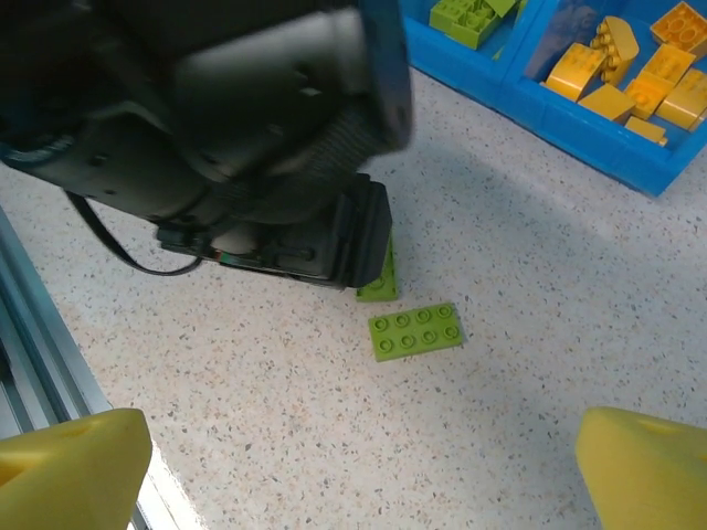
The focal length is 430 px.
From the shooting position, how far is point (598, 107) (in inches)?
14.41

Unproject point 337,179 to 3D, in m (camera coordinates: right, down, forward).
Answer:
(-0.005, -0.024, 0.117)

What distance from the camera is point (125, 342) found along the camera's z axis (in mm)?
335

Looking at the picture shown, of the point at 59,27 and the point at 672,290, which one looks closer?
the point at 59,27

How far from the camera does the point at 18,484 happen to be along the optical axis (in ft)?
0.203

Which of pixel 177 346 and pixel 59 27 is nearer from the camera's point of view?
pixel 59 27

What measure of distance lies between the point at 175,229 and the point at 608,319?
0.997ft

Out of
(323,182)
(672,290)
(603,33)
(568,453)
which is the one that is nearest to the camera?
(323,182)

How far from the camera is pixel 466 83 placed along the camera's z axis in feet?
1.291

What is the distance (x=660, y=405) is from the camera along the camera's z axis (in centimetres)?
29.1

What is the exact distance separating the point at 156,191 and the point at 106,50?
2.22 inches

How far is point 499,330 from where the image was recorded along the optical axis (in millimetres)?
321

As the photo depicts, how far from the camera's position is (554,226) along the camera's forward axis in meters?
0.358

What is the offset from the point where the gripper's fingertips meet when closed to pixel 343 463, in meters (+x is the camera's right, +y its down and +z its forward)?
(-0.009, 0.095, 0.194)

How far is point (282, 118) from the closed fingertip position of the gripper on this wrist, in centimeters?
7.3

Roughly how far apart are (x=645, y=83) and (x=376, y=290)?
0.319 m

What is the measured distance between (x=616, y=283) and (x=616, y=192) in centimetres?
8.8

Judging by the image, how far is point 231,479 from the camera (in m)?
0.287

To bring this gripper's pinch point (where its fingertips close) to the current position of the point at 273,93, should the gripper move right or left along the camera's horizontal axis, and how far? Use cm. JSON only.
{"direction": "left", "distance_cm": 2.0}

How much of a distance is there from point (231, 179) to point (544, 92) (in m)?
0.321

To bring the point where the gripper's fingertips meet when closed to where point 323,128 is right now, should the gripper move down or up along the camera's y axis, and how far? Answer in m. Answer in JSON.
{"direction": "up", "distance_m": 0.068}

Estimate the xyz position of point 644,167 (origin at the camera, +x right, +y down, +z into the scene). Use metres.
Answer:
(0.219, -0.077, 0.324)

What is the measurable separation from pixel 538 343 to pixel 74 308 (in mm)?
367

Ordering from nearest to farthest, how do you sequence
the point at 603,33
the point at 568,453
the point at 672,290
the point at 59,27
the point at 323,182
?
the point at 59,27, the point at 323,182, the point at 568,453, the point at 672,290, the point at 603,33

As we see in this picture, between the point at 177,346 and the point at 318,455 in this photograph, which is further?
the point at 177,346

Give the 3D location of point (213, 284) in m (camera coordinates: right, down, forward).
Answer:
(-0.116, 0.012, 0.353)

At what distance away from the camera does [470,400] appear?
0.300 m
